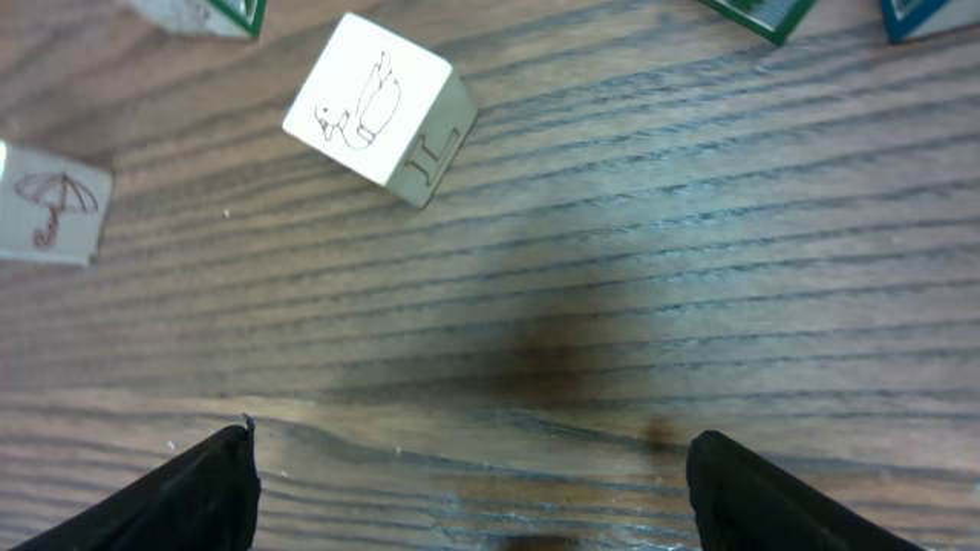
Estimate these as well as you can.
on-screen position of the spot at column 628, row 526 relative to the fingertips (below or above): below
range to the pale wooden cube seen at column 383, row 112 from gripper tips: 7.5 centimetres
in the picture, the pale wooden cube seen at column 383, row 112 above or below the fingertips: above
